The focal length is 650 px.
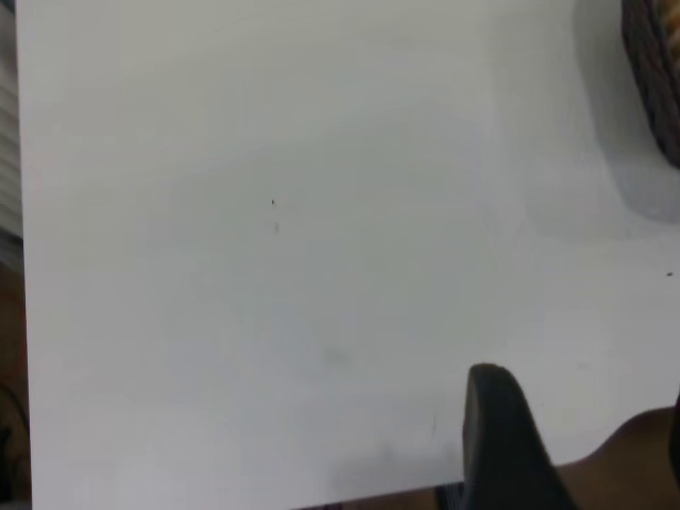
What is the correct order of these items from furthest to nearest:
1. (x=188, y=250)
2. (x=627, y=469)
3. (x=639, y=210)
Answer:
(x=188, y=250), (x=639, y=210), (x=627, y=469)

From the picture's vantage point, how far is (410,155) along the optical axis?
518 mm

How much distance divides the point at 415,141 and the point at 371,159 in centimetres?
3.8

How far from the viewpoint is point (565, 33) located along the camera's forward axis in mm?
521

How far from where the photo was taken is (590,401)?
0.456 m

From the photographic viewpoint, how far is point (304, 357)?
493 mm

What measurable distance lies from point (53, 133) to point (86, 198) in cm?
7.1

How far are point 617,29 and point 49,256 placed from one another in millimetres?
494

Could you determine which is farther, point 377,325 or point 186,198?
point 186,198

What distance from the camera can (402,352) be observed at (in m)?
0.483

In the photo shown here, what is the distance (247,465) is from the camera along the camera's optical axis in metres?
0.481

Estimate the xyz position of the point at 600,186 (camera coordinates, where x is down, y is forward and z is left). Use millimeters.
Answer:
(-57, 489, -189)

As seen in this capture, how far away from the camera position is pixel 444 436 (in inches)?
18.29

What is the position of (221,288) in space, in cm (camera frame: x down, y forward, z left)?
(2.0, 51.6, 10.0)

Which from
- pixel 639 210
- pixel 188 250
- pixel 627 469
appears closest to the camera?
pixel 627 469

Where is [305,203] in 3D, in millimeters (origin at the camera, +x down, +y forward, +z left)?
(-48, 522, 33)

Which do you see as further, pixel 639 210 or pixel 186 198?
pixel 186 198

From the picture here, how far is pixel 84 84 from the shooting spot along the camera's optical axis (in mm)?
579

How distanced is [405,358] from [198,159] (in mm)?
238

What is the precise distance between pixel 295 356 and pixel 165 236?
0.489 feet

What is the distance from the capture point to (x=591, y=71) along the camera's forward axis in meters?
0.511

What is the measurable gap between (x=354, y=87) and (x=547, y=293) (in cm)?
22.7

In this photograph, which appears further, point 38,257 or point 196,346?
point 38,257
